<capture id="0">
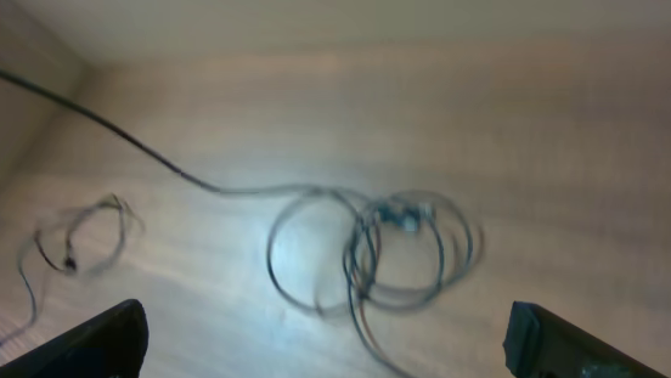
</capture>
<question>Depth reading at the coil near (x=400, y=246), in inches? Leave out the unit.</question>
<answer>15.8</answer>
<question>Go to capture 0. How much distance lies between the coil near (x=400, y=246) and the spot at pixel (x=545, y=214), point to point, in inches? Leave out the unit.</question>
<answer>5.4</answer>
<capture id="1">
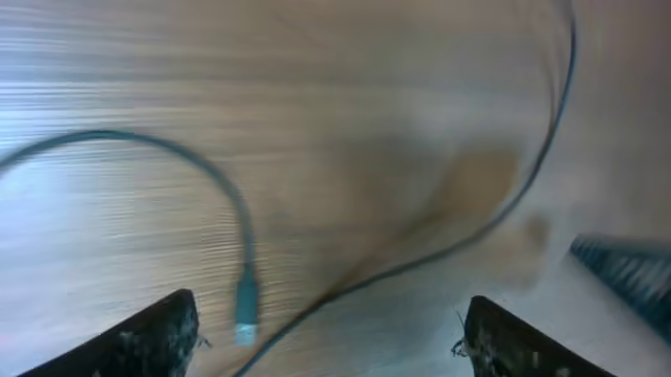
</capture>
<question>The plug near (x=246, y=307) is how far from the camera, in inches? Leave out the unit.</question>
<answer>8.3</answer>
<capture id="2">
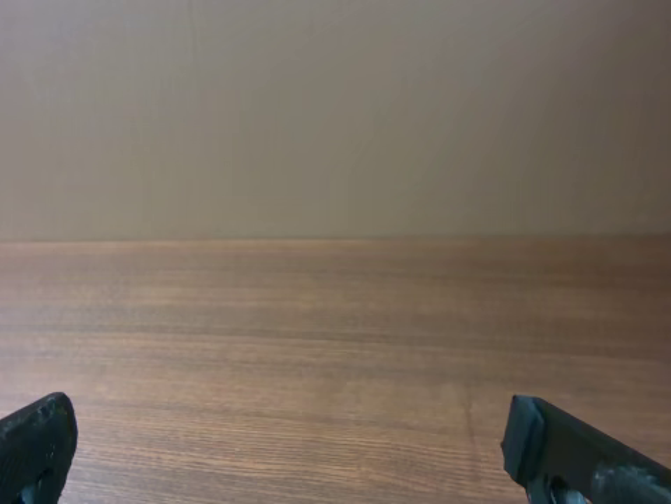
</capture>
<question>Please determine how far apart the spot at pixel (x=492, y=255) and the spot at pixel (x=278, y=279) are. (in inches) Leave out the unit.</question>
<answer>10.3</answer>
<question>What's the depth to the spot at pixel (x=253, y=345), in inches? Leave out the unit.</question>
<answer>16.7</answer>
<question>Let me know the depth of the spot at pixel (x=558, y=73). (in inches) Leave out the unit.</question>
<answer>20.9</answer>
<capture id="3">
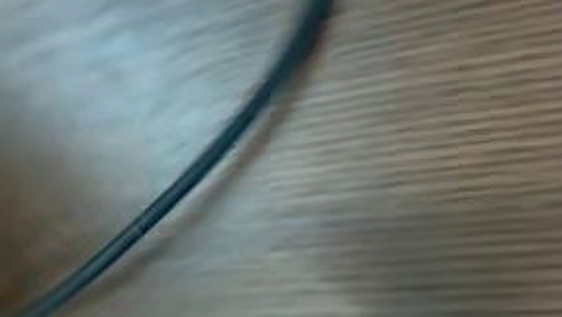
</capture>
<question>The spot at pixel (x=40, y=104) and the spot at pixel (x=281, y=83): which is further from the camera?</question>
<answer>spot at pixel (x=40, y=104)</answer>
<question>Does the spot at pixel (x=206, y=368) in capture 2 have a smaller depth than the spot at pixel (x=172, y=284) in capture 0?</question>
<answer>Yes</answer>
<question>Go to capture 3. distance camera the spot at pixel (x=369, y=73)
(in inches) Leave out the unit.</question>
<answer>5.1</answer>
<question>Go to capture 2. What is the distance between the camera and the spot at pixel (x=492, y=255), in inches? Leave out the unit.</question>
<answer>22.5</answer>
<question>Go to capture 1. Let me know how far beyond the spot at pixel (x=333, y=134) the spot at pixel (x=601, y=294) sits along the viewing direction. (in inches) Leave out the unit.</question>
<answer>4.8</answer>
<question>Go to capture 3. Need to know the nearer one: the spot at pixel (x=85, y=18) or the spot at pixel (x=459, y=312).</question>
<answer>spot at pixel (x=459, y=312)</answer>
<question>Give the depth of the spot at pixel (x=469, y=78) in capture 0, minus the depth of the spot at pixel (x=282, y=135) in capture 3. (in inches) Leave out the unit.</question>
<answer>12.8</answer>
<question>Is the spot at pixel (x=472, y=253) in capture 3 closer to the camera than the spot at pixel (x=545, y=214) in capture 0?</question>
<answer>Yes</answer>
